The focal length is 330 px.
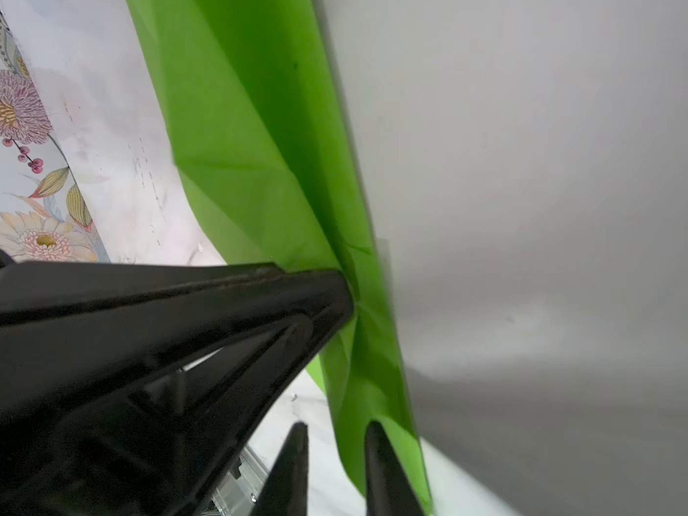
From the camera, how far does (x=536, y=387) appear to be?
6.5 centimetres

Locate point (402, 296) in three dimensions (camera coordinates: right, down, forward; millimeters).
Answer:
(14, 9, 81)

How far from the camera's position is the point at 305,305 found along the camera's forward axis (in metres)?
0.083

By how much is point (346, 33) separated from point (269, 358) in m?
0.075

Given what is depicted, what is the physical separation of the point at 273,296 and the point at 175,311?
0.021 meters

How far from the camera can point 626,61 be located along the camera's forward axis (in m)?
0.040

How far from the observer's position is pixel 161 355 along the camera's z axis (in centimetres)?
6.5

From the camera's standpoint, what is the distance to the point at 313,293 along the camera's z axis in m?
0.082

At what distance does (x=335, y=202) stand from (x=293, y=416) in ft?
0.417

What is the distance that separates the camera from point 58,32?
0.223 meters

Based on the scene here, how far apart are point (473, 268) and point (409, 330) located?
0.086 ft

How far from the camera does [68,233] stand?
0.514m

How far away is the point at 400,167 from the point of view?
0.067 metres

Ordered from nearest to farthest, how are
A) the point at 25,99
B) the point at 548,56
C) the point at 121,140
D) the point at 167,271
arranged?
the point at 548,56, the point at 167,271, the point at 121,140, the point at 25,99

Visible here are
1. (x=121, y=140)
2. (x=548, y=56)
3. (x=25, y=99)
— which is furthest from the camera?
(x=25, y=99)

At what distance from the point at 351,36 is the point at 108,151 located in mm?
263

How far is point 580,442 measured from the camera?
0.207 feet

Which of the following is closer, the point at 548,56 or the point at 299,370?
the point at 548,56

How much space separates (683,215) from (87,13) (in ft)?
0.813

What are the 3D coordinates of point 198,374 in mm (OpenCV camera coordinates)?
(-46, 34, 102)

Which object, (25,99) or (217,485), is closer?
(217,485)

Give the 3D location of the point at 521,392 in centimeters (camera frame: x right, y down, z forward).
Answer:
(3.6, 2.5, 6.8)

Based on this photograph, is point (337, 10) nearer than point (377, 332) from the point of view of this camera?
Yes
